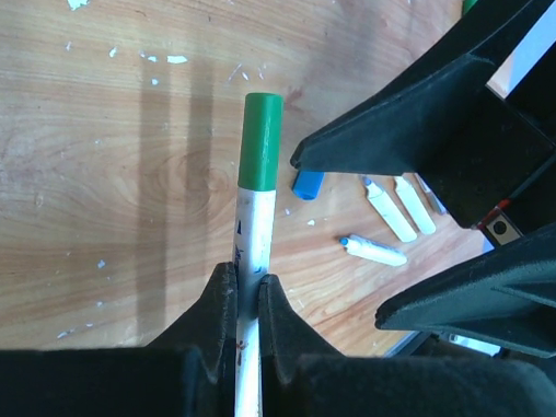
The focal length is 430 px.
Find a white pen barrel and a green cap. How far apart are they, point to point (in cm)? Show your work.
White pen barrel: pixel (254, 236), depth ≈ 13.8 cm
Green cap: pixel (261, 142), depth ≈ 13.2 cm
Gap in the image plane ≈ 2.9 cm
Depth gap = 13.8 - 13.2 = 0.6 cm
Straight-line distance = √(gap in the image plane² + depth gap²) = √(2.9² + 0.6²) = 3.0 cm
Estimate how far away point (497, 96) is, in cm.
17.8
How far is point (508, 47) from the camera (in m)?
0.165
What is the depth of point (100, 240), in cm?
14.6
